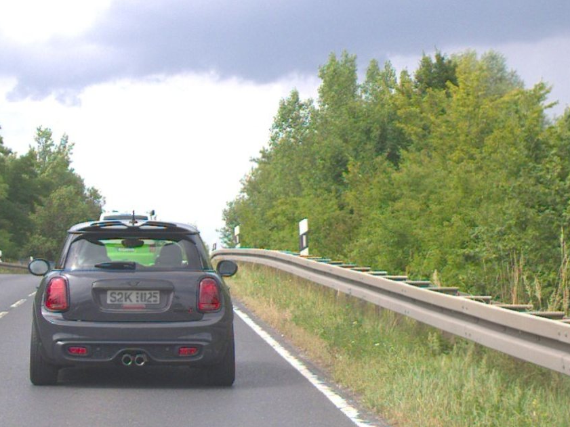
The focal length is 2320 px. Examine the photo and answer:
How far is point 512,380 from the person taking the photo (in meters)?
16.5

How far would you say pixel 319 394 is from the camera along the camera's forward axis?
61.5 feet

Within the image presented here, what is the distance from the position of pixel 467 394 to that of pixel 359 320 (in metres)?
10.9

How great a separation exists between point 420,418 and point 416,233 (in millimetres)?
25914

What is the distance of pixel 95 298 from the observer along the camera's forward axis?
737 inches

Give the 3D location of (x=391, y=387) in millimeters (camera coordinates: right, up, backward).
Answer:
(846, -1377, -18582)

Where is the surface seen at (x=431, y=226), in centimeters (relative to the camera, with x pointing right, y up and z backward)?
(262, -23, -4184)

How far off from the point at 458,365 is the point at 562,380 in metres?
3.61

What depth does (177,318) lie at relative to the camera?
18.8 m

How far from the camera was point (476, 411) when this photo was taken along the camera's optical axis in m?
15.1

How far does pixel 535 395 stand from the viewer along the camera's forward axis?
49.9ft

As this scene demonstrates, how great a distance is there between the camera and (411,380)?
18.4 meters

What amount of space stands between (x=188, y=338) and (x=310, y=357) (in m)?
4.99

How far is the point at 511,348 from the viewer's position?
1609 cm

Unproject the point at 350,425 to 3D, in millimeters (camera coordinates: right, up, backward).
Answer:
(449, -1460, -16152)

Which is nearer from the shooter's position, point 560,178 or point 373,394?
point 373,394

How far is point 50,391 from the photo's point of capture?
1920 centimetres

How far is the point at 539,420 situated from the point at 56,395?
18.9ft

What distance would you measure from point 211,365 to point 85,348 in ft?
3.35
